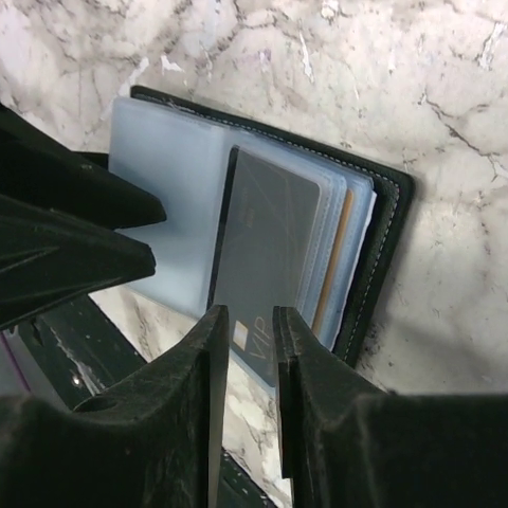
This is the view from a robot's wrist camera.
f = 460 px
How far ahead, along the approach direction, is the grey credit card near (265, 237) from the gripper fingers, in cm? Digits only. 3.9
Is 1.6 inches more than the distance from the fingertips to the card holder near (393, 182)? No
